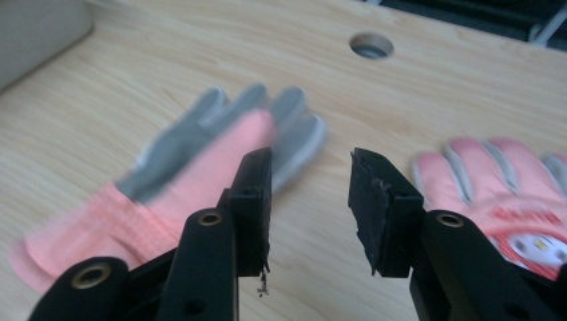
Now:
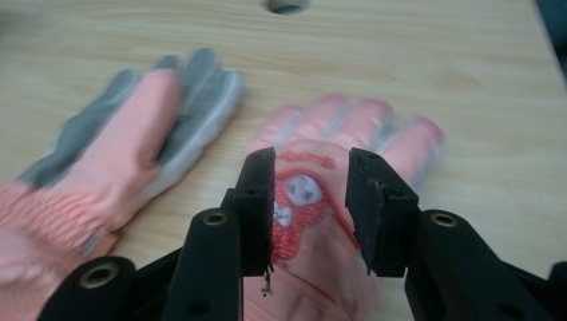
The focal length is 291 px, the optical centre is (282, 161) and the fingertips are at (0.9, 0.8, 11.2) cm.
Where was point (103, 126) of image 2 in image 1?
[200, 152]
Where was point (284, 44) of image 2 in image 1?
[364, 91]
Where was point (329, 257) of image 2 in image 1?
out of view
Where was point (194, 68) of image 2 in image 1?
[284, 106]
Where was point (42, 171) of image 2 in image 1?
[138, 187]
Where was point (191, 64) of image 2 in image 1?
[282, 101]
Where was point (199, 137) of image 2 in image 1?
[283, 179]
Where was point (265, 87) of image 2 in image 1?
[342, 134]
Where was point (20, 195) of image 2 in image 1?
[120, 206]
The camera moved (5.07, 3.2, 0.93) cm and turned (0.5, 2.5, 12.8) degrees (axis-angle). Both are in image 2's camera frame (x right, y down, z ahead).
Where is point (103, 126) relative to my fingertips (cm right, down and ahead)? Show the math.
Same point in image 1: (200, 152)
Lens distortion: small
Corrected for the turn = (200, 152) rotated by (-0.5, -2.5, -12.8) degrees = (187, 174)
Parallax in x = 187 - 103 = 84 px
Pixels from centre = 187 - 282 = -95 px
Depth = (focal length * move right - pixels from centre * move ahead) / parallax = (291 * 5.07 - (-95) * 0.93) / 84 = (1475.37 - (-88.35)) / 84 = 1563.72 / 84 = 18.6 cm
Right of the camera = (x - centre x) * depth / focal length = (103 - 282) * 18.6 / 291 = -11.4 cm
Down from the camera = (y - centre y) * depth / focal length = (126 - 161) * 18.6 / 291 = -2.2 cm
Offset = (right, down, depth) - fingertips = (-11.4, -2.2, 18.6) - (0.9, 0.8, 11.2) = (-12.3, -3.0, 7.4) cm
Between the fingers? no
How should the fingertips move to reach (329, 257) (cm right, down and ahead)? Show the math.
Same point in image 1: out of view, so can't triangulate
Estimated depth ~ 12.8 cm
Right of the camera = (x - centre x) * depth / focal length = (329 - 282) * 12.8 / 291 = 2.1 cm
Down from the camera = (y - centre y) * depth / focal length = (257 - 161) * 12.8 / 291 = 4.2 cm
Offset = (right, down, depth) - fingertips = (2.1, 4.2, 12.8) - (0.9, 0.8, 11.2) = (1.2, 3.4, 1.6) cm
Between the fingers? no
